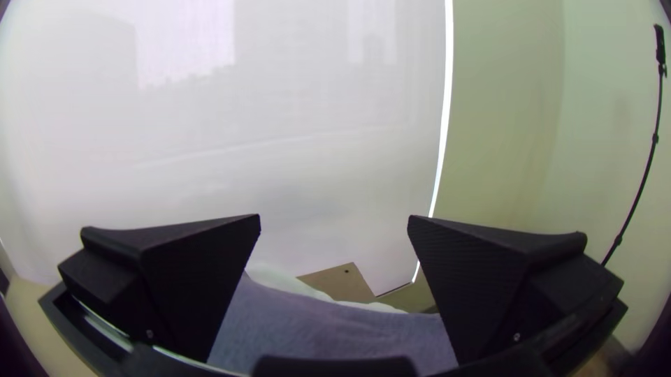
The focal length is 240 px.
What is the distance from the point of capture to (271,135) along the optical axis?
0.423m

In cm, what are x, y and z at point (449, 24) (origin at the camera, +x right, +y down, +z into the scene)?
(26.8, -32.4, 45.7)

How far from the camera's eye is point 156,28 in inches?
10.91

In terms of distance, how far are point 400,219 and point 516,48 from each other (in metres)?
0.612

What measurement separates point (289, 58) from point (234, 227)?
369 millimetres

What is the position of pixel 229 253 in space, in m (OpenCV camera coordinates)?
(-0.037, 0.033, 0.074)

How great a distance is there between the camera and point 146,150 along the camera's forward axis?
1.118 feet

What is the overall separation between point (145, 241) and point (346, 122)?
0.439m

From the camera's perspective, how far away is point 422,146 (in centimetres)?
55.4

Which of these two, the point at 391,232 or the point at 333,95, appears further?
the point at 391,232

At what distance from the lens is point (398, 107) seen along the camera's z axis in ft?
1.623

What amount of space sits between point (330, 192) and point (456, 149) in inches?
13.63

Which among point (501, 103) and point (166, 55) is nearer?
point (166, 55)

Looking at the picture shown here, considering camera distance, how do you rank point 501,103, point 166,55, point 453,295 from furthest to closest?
point 501,103 > point 166,55 > point 453,295

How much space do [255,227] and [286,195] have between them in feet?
1.265

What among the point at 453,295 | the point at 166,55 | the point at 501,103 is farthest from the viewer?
the point at 501,103

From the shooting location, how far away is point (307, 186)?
48.2 centimetres

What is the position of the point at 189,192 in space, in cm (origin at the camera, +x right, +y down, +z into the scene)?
(-28.3, 6.2, 39.8)

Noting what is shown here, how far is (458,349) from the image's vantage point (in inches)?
2.22

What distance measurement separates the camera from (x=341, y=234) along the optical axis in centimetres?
55.6

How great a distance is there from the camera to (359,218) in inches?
22.01

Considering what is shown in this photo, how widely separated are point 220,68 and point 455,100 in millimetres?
514

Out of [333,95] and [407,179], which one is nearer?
[333,95]
